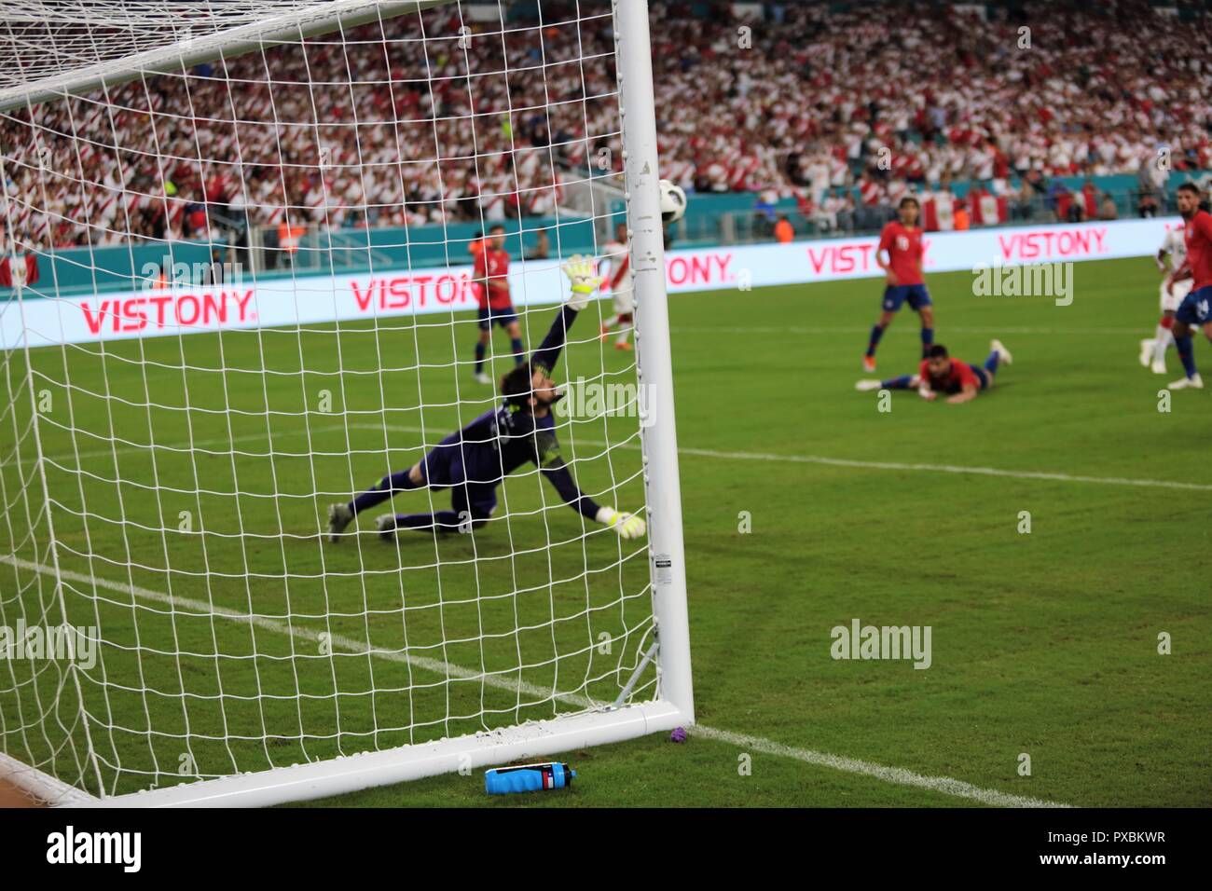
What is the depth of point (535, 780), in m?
4.902
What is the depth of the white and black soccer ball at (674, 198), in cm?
618.4
